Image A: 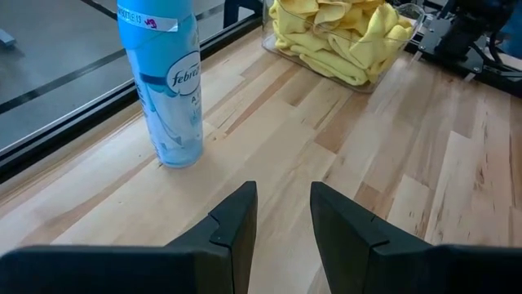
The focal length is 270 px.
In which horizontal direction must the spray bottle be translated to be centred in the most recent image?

Right

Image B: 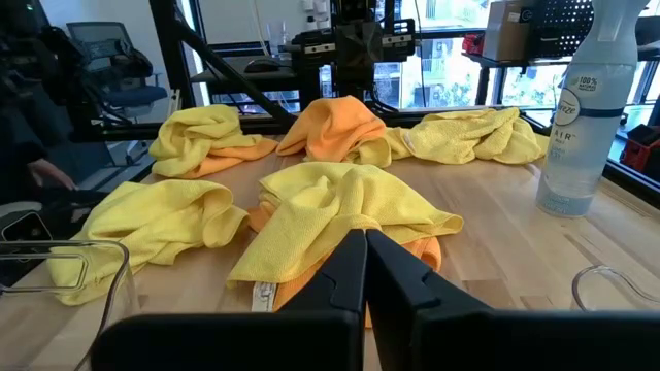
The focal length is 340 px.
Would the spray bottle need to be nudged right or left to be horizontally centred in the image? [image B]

Left

